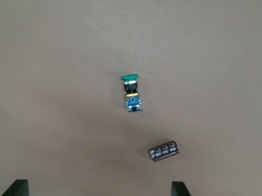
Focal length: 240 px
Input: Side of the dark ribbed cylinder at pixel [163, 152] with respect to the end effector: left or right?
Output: right
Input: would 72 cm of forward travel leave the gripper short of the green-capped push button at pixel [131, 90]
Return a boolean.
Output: false
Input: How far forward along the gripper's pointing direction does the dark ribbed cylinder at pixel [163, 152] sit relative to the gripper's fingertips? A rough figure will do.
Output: approx. 36 cm
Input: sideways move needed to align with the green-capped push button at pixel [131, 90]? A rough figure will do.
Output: right: 4 cm
